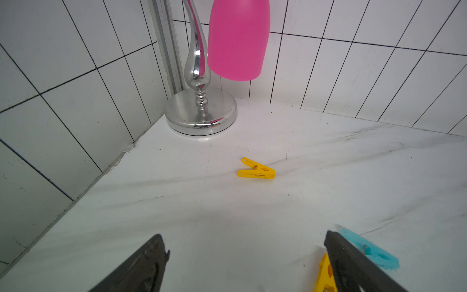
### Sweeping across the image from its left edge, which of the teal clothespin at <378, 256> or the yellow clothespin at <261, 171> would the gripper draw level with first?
the yellow clothespin

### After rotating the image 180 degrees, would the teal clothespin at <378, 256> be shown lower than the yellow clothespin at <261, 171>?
no

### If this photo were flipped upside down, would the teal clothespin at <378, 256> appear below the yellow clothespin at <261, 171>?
no

